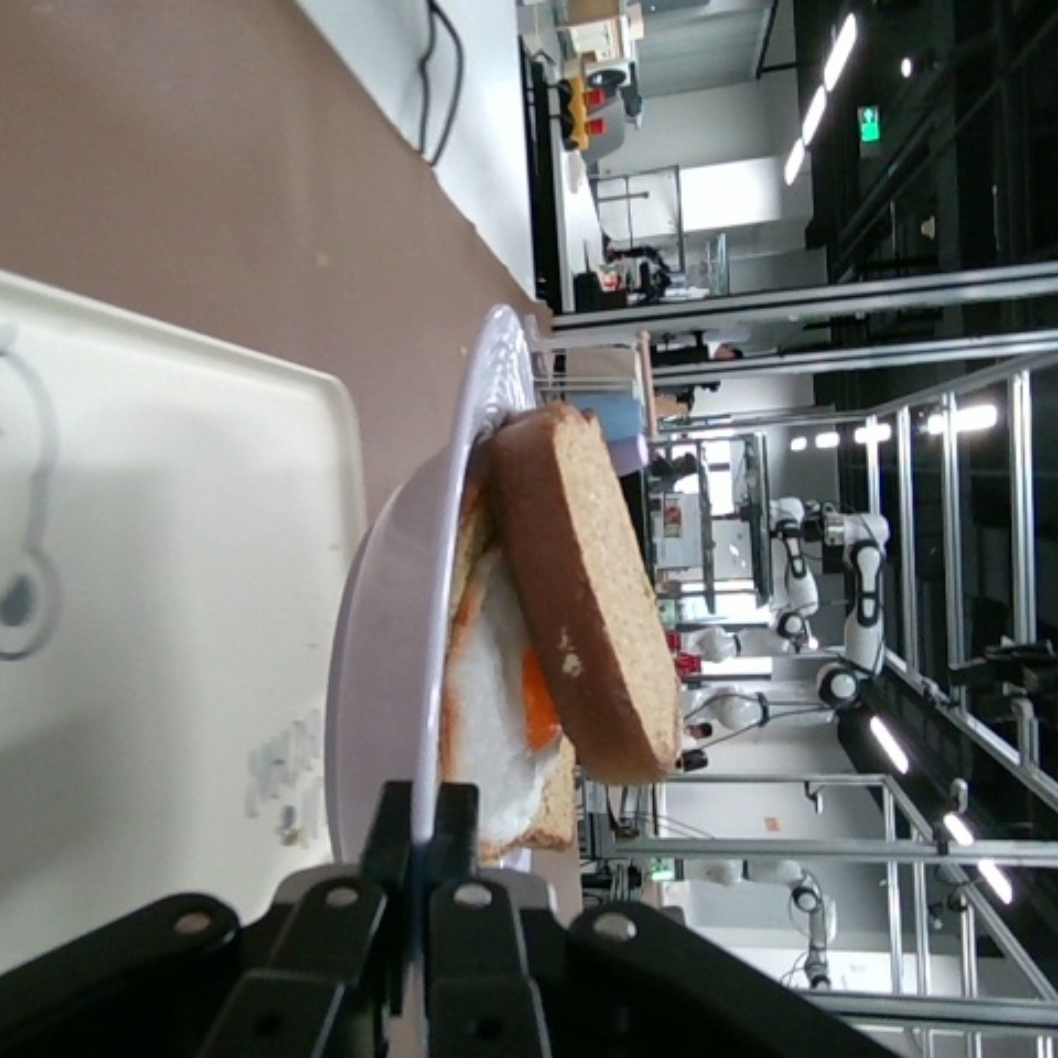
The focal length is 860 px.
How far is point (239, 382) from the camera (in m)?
0.393
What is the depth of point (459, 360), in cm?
84.3
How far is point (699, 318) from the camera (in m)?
1.353
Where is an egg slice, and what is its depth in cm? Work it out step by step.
Pixel: (501, 717)
Edge pixels: (499, 847), (507, 567)
Span in the image = sqrt((507 - 499)^2 + (847 - 567)^2) = 280 px
Real span ≈ 6.7 cm
Distance = focal length * real span / span in the image = 860 * 6.7 / 280 = 20.6 cm
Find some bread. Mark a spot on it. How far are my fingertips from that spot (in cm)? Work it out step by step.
Where the fingertips would meet: pixel (427, 861), depth ≈ 16.4 cm
Bread: pixel (565, 530), depth ≈ 20.9 cm
Ahead = object depth - fingertip depth = 20.9 - 16.4 = 4.5 cm
Right of the fingertips ≈ 3.1 cm
Down from the fingertips ≈ -6.4 cm
Distance = sqrt(ahead^2 + right^2 + down^2) = sqrt(4.5^2 + 3.1^2 + (-6.4)^2) = 8.4 cm
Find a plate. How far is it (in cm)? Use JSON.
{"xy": [393, 627], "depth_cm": 16.6}
